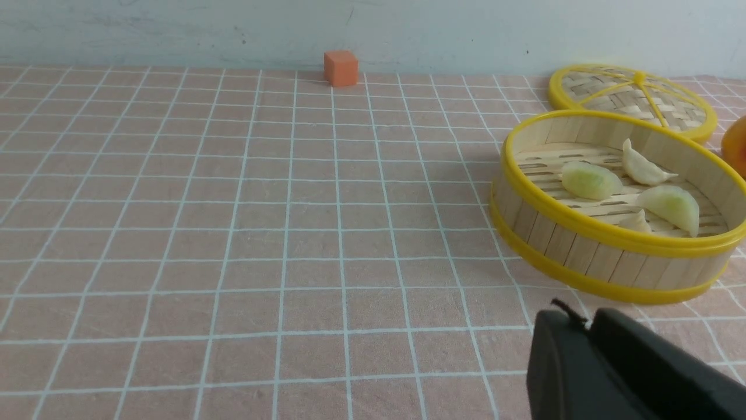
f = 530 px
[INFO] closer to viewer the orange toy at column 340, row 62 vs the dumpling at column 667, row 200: The dumpling.
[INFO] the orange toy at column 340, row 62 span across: 0.043 m.
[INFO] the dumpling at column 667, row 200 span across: 0.030 m.
